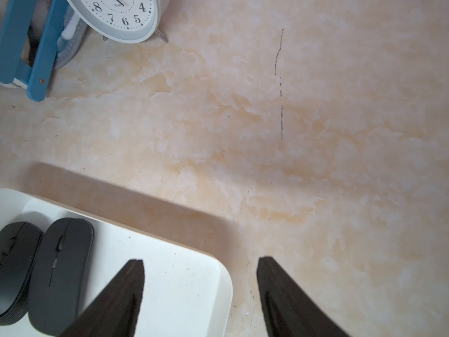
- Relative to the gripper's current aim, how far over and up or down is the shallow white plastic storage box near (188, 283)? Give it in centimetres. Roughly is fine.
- left by 1cm, then down by 12cm
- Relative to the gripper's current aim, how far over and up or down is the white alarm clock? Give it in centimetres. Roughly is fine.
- left by 9cm, then up by 13cm
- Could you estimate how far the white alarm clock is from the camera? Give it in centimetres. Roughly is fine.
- 23cm
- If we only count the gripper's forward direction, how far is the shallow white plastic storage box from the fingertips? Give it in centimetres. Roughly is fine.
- 7cm
